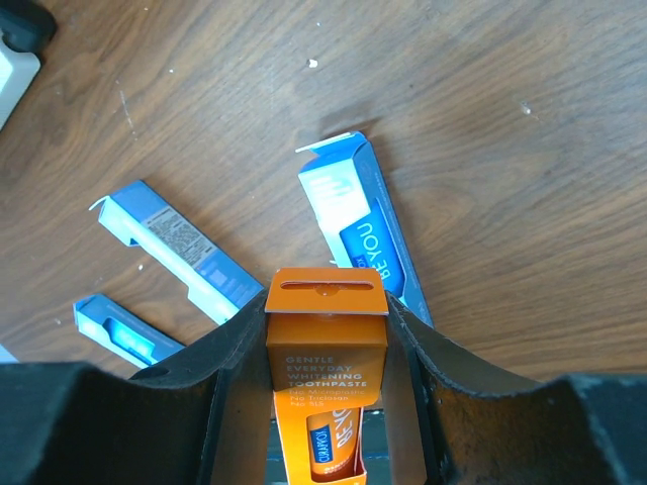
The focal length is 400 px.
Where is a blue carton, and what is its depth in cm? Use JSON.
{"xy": [345, 186], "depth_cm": 22.9}
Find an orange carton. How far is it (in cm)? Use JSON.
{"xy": [327, 327], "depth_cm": 11.9}
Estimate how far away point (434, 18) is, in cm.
19.8
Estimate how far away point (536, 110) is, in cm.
20.4
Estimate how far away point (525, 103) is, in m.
0.204
